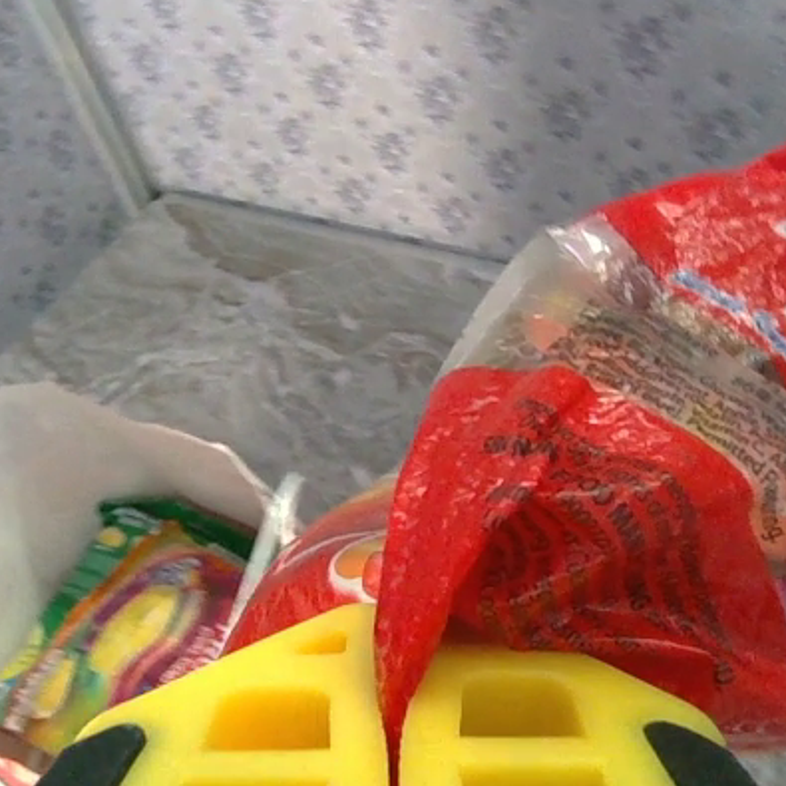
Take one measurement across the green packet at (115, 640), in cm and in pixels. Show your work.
Physical span ≈ 14.6 cm
Opposite edges: (41, 749), (204, 512)
Apparent span = sqrt((204 - 41)^2 + (749 - 512)^2) = 288 px
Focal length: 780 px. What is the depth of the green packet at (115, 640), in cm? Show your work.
Distance from the camera = focal length * physical span / apparent span = 780 * 14.6 / 288 = 39.5 cm
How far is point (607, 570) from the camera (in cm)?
8.0
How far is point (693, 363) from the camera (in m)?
0.097
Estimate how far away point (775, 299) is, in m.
0.103
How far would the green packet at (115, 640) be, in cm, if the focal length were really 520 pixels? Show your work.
Distance from the camera = focal length * physical span / apparent span = 520 * 14.6 / 288 = 26.4 cm
